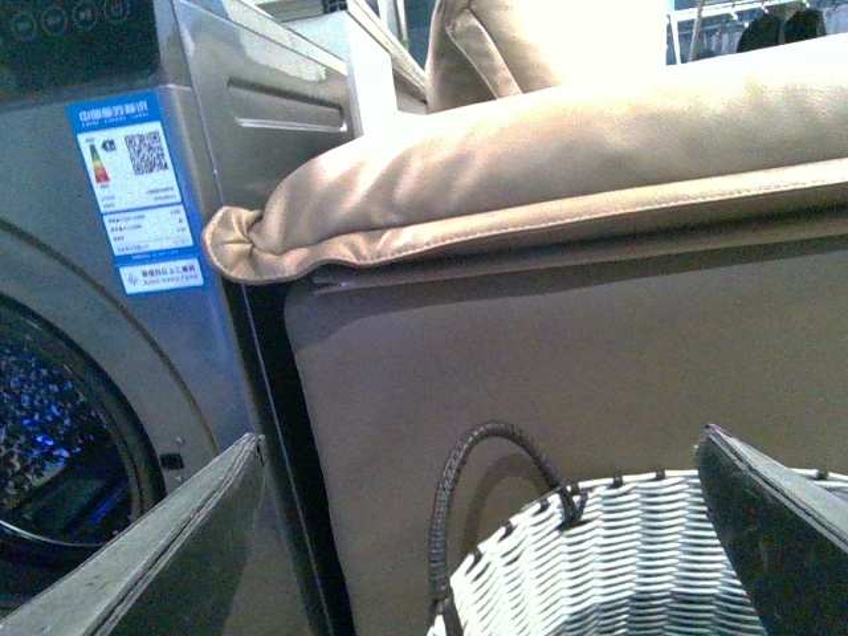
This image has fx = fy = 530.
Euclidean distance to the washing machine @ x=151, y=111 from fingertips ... 34.8 centimeters
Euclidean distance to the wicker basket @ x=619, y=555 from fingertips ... 40.5 centimeters
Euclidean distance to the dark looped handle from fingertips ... 28.2 centimeters
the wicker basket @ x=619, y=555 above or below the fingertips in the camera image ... below
